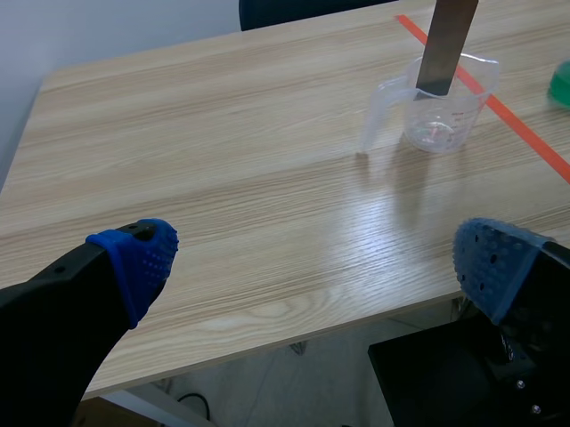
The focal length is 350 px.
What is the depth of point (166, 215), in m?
0.396
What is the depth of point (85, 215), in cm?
40.6
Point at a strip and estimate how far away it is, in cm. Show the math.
Pixel: (444, 40)
Edges: (425, 43), (461, 54)
Span in the image = √((461 - 425)² + (54 - 43)²) = 38 px
True span ≈ 3.8 cm
Distance = focal length · true span / span in the image = 350 · 3.8 / 38 = 35.0 cm
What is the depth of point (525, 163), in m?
0.401
